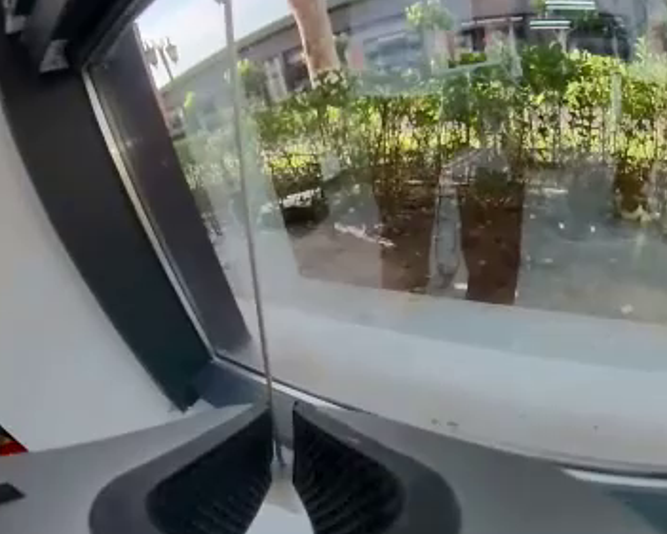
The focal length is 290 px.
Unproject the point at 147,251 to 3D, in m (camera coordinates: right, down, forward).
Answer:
(-0.297, -0.024, 0.402)

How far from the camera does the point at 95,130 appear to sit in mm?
301

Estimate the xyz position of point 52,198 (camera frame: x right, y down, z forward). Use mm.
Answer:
(-373, -93, 271)

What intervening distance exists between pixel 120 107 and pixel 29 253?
253 mm

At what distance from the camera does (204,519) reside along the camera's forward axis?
0.061 meters

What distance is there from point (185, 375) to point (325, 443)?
20.34 inches

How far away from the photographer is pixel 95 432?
1.215ft

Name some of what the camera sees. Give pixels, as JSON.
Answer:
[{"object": "cord", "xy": [240, 145]}]

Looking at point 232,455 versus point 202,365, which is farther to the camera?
point 202,365

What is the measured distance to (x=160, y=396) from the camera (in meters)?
0.478

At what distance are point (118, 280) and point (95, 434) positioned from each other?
303 mm

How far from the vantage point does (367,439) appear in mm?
77

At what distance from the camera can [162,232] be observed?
16.24 inches

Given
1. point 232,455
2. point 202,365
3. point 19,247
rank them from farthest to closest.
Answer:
point 202,365 > point 19,247 > point 232,455

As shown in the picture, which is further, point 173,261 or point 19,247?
point 173,261

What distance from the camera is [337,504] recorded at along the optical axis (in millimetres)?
77

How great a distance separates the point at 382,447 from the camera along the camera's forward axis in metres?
0.073

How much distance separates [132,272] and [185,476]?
1.423 ft
